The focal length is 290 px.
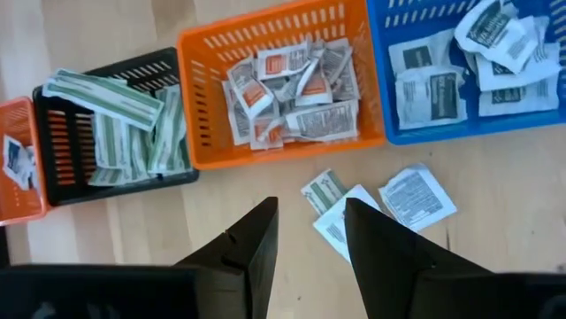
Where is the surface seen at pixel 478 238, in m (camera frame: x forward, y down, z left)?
(0.232, 0.062, -0.157)

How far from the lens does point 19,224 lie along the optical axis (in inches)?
13.06

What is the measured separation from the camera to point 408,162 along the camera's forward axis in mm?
243

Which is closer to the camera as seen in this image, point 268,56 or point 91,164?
point 268,56

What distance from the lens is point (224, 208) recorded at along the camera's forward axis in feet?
0.91

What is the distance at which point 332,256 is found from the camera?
0.840 ft

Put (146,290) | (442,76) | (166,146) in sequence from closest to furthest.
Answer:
(146,290), (442,76), (166,146)

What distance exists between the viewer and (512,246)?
22.7 cm

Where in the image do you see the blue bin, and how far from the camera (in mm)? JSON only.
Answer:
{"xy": [468, 61], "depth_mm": 221}

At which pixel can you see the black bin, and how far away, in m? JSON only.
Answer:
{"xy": [115, 124], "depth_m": 0.266}

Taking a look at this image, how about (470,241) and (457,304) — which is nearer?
(457,304)

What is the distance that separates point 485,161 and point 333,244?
14.2cm

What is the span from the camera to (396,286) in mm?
66

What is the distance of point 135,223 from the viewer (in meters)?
0.30

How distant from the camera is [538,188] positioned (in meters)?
0.22

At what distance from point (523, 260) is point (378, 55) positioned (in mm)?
199

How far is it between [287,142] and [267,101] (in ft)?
0.14

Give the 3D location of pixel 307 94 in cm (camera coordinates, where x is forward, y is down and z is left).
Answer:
(23.6, -5.6, -1.8)

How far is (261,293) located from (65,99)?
1.018ft
